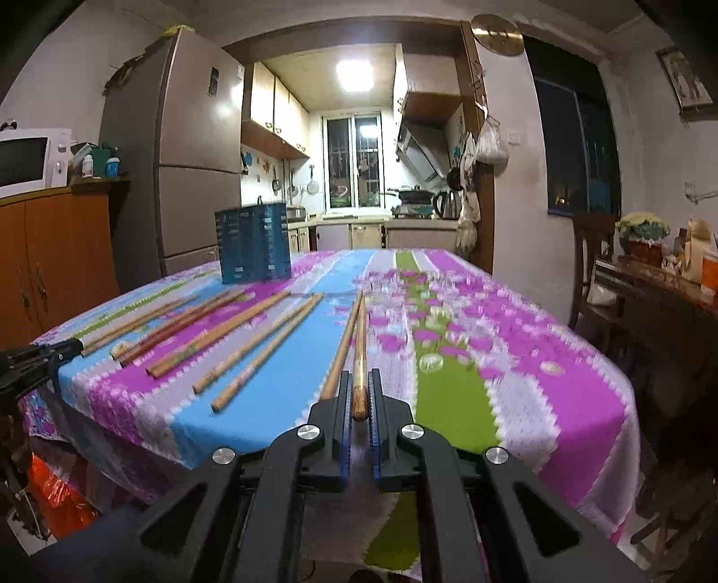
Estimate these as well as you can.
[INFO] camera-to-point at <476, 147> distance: 116.3 cm
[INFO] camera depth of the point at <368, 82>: 223.6 cm
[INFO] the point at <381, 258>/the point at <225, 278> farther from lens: the point at <381, 258>
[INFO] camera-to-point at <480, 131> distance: 114.6 cm
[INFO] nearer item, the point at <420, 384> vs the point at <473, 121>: the point at <420, 384>
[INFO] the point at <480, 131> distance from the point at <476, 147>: 11.5 cm
